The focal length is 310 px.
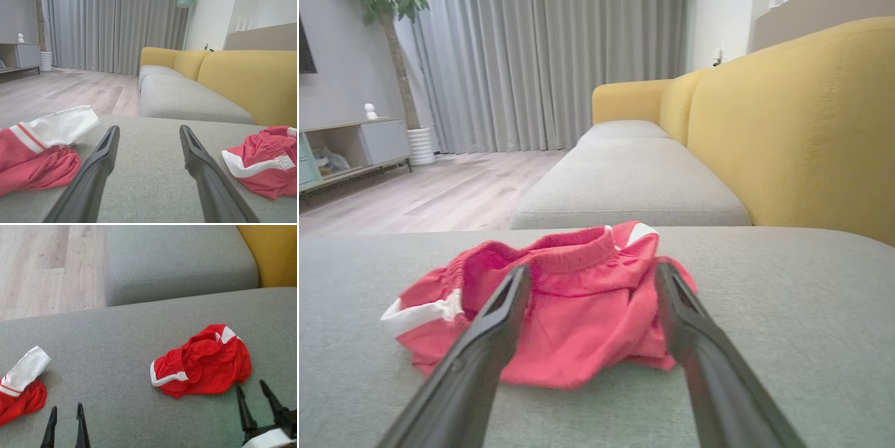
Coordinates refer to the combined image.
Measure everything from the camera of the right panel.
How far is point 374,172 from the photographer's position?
2924 mm

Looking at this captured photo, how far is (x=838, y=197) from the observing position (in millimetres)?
559

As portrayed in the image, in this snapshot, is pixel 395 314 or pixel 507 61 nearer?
pixel 395 314

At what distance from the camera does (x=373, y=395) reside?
0.707 feet

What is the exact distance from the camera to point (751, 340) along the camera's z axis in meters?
0.25

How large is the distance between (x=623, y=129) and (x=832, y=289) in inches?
74.39

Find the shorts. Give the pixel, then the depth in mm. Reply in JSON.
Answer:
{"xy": [581, 324], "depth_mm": 219}

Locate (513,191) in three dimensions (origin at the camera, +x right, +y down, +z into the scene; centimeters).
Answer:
(-58.0, -22.4, 213.3)

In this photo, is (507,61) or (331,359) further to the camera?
(507,61)

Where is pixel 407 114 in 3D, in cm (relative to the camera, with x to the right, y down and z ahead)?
(-190.2, -109.3, 307.3)

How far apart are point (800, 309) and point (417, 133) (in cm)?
354.3

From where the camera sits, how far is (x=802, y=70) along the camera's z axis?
58.5 centimetres

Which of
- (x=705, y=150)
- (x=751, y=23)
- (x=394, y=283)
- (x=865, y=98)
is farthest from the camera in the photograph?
(x=751, y=23)

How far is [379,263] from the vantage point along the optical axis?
1.294 ft

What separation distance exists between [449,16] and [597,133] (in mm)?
2636

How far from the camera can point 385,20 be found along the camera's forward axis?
9.110 feet

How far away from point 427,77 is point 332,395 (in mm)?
4227

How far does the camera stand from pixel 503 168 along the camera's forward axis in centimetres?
290.4
